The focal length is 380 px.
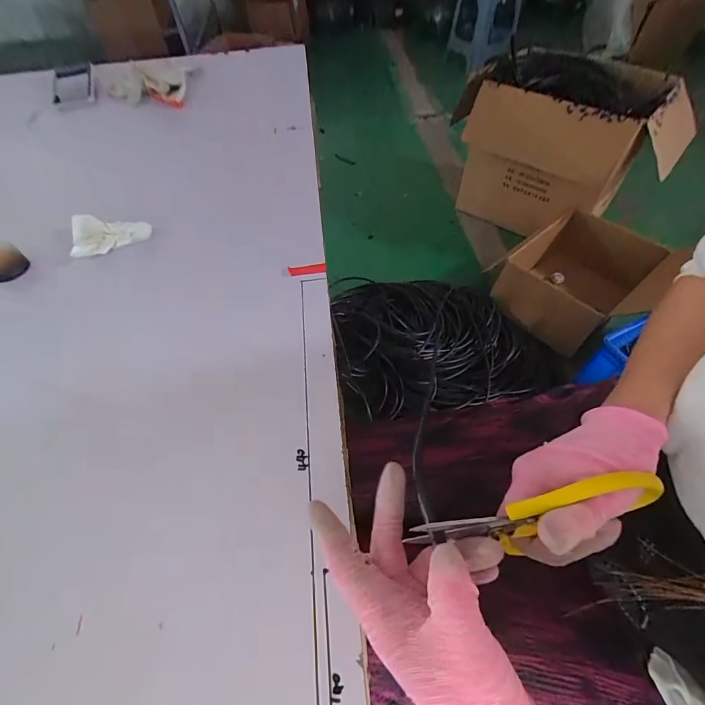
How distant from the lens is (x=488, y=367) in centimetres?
112.0

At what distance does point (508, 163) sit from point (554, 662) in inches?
61.95

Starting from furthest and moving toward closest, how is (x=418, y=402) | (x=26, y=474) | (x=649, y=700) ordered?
(x=418, y=402)
(x=26, y=474)
(x=649, y=700)

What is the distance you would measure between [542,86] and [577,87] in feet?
0.44

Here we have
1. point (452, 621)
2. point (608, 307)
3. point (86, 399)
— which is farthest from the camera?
point (608, 307)

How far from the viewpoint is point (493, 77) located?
4.428 feet

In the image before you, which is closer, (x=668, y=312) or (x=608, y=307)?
(x=668, y=312)

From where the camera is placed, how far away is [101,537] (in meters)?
0.50

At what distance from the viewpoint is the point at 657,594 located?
10.71 inches

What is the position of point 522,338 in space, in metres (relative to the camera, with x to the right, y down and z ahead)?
(0.527, -0.042, 1.170)

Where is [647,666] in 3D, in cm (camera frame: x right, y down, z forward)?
(23.9, 25.4, 30.6)

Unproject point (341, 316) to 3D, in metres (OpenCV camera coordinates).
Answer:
(-0.033, -0.110, 1.154)

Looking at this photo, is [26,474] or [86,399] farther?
[86,399]

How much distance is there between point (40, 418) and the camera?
50.9 cm

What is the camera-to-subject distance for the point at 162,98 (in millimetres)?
803

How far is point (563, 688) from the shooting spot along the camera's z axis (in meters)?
0.30

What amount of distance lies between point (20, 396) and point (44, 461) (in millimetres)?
93

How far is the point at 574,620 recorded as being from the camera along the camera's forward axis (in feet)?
1.05

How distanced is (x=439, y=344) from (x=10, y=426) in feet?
3.14

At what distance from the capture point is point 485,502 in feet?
1.19

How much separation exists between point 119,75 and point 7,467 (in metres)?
0.84

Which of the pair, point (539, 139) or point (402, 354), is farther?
point (539, 139)

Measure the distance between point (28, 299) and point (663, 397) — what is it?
703mm
